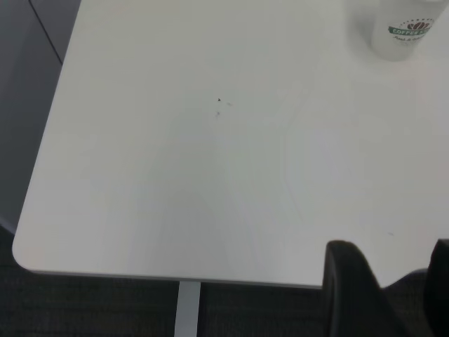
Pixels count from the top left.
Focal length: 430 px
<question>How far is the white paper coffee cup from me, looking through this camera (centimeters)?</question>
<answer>Roughly 52.8 cm</answer>
